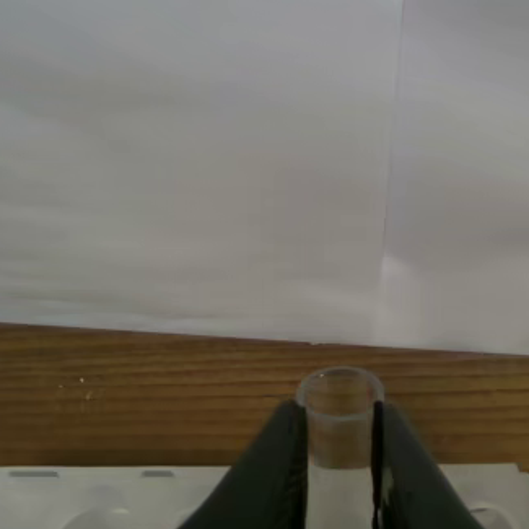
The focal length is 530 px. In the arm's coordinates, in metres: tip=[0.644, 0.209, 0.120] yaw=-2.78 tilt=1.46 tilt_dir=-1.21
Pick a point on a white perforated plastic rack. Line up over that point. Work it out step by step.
White perforated plastic rack: pixel (2, 510)
Spot straight below the gripper: (340, 515)
Gap right in the picture ≈ -0.075 m
Gap up in the picture ≈ 0.000 m
Picture right, in the arm's axes = (cos(yaw), sin(yaw)) = (cos(-2.78), sin(-2.78)) = (-0.935, -0.354)
Picture up, in the arm's axes = (-sin(yaw), cos(yaw)) = (0.354, -0.935)
Move = gap right × picture right + gap up × picture up = -0.075 × (-0.935, -0.354) + 0.000 × (0.354, -0.935) = (0.070, 0.027) m
New position = tip + move = (0.644, 0.209) + (0.070, 0.027) = (0.714, 0.236) m
Distance to move = √(0.070² + 0.027²) = 0.075 m
Already lined up (within 0.02 m)? 0.075 ≥ 0.02, so no
